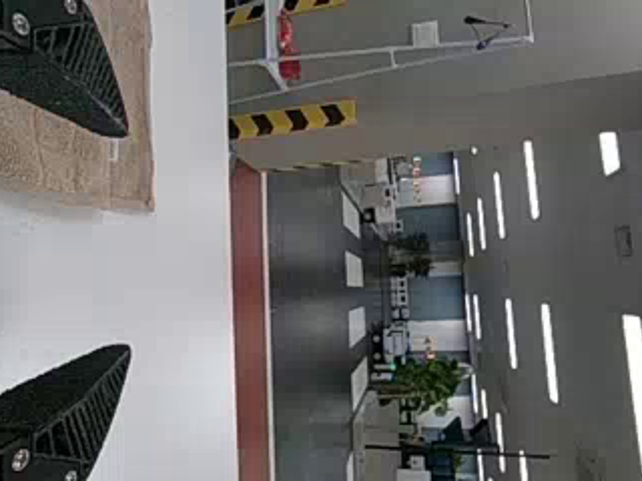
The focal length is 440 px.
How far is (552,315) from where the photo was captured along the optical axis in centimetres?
574.2

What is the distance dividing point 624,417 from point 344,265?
3626 millimetres

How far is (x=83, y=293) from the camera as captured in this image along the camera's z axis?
0.31 meters

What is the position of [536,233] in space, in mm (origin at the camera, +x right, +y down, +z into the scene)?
(3000, -100, 6208)

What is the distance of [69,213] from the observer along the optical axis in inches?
11.94

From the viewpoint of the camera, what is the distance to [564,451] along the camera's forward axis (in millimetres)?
5484

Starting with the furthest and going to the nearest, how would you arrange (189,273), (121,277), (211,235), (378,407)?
(378,407) > (211,235) > (189,273) > (121,277)

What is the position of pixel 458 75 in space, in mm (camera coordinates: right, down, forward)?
(650, -787, 2091)

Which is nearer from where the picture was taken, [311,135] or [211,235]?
[211,235]

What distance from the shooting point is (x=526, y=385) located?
24.203 ft

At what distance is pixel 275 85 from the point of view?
229.1cm

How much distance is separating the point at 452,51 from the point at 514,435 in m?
8.28

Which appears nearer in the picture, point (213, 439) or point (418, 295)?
point (213, 439)

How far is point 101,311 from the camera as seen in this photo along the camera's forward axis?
328 millimetres

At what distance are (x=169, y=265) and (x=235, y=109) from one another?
2.06 meters

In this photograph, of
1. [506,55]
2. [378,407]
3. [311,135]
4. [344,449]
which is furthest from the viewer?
[378,407]

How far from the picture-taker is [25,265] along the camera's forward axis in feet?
0.87

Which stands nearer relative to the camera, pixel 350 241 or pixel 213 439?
pixel 213 439

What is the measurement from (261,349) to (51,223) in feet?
9.12

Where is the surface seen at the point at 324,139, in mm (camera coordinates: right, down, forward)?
(14, -577, 2478)

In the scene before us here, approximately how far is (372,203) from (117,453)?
8382mm

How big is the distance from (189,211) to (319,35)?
2100mm

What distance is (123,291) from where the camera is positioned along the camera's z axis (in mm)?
356
